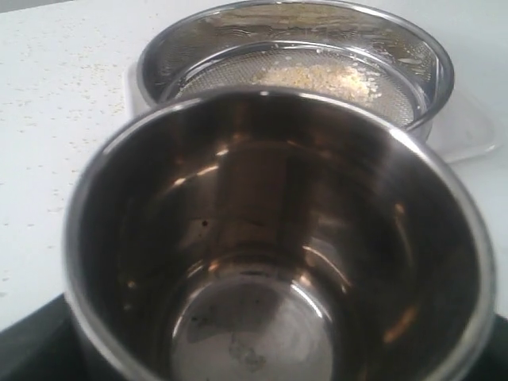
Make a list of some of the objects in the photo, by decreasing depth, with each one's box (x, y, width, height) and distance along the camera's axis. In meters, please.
- metal mesh sieve: [164, 42, 261, 84], 0.296 m
- white plastic tray: [123, 64, 381, 100], 0.294 m

